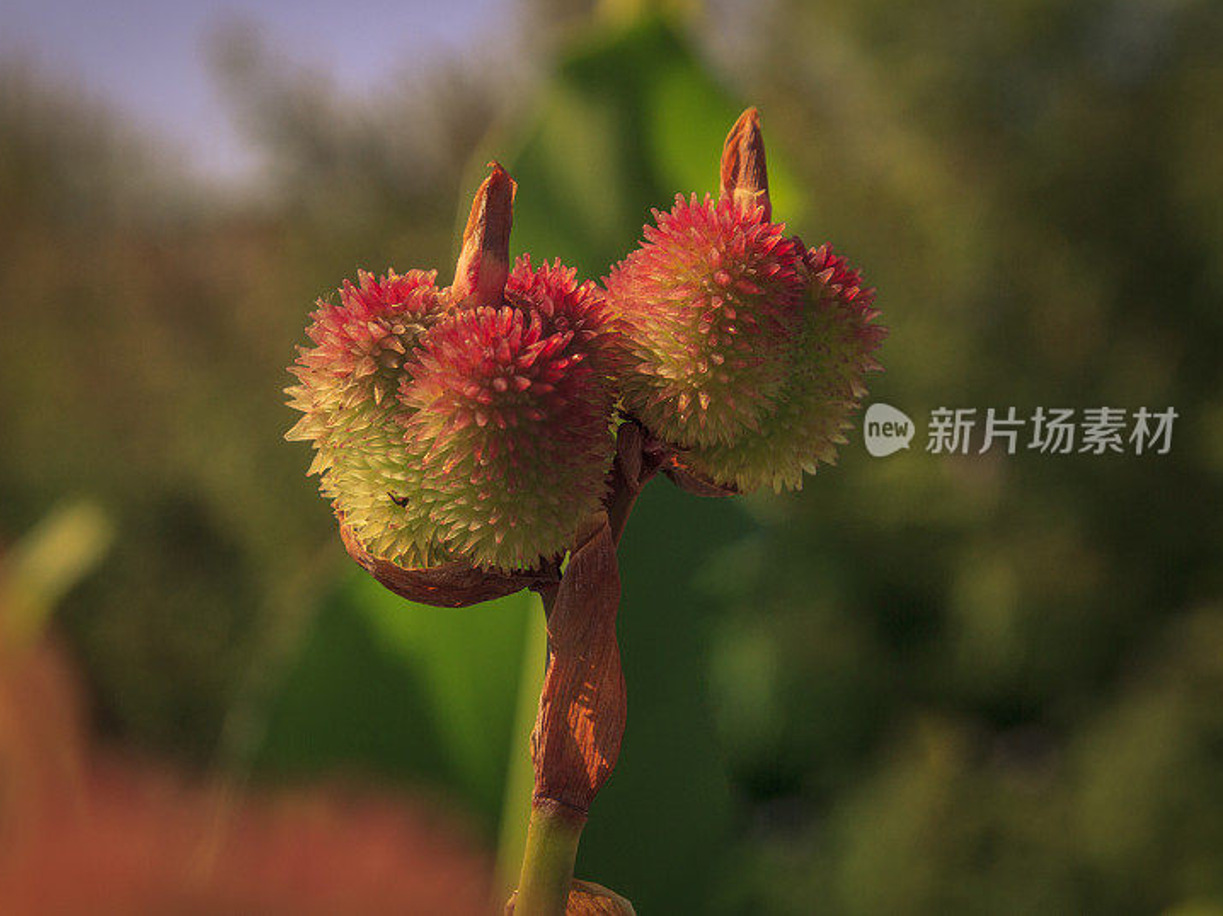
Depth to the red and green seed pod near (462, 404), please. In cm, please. About 17.2 cm
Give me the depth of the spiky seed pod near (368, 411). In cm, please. About 17.7 cm
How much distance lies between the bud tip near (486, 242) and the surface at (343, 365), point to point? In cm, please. About 2.0 cm
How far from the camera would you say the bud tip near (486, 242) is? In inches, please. About 7.1 in
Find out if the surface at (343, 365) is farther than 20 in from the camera No
